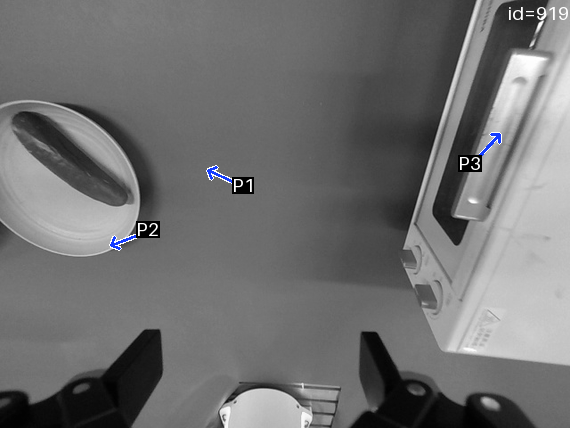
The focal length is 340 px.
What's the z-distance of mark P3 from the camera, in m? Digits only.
0.261
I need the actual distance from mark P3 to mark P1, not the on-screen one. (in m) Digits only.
0.350
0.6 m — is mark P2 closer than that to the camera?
yes
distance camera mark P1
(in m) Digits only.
0.480
